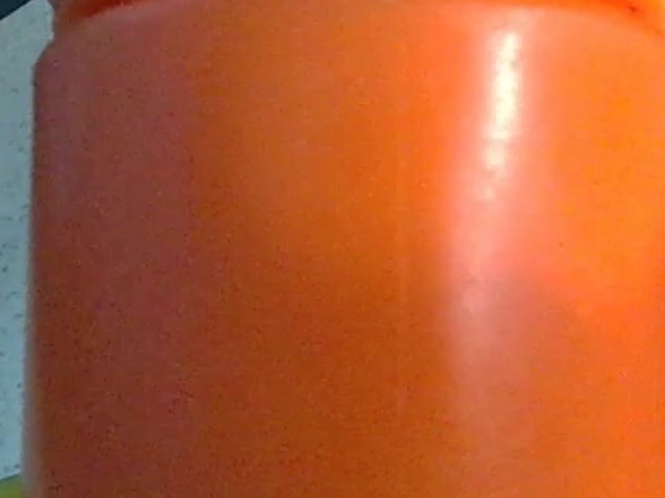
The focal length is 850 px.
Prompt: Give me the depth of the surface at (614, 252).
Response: 5.1 centimeters.

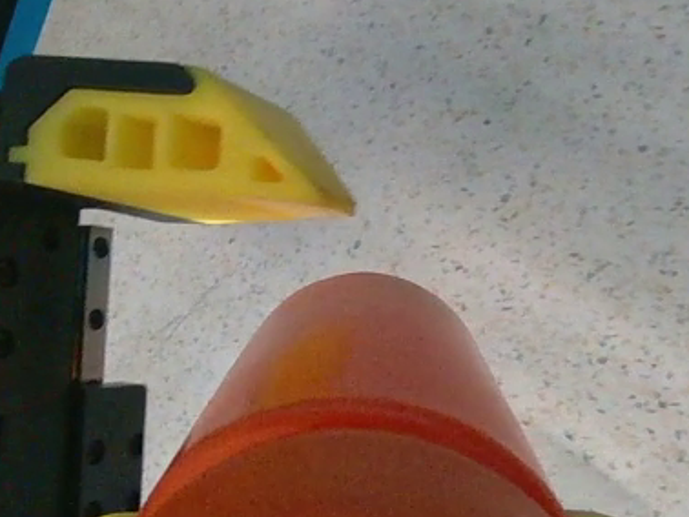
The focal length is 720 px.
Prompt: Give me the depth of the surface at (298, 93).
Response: 42.1 centimeters.

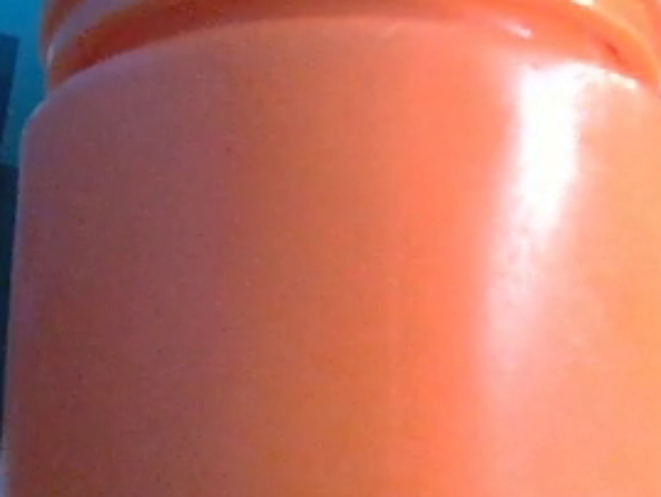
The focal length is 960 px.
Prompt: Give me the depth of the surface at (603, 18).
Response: 6.1 centimeters.

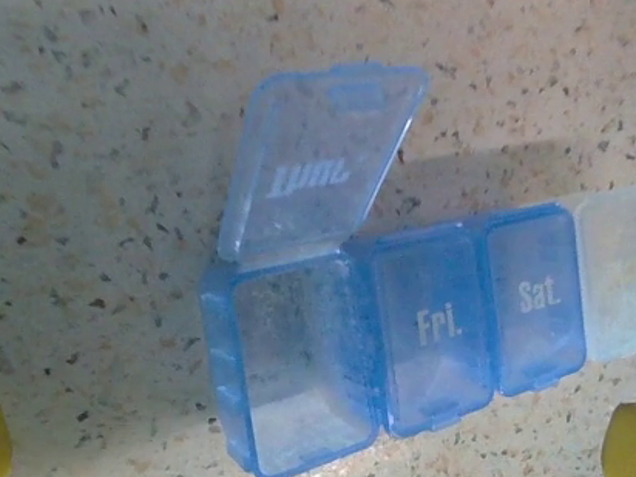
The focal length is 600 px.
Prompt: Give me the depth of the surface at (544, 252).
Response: 13.6 centimeters.

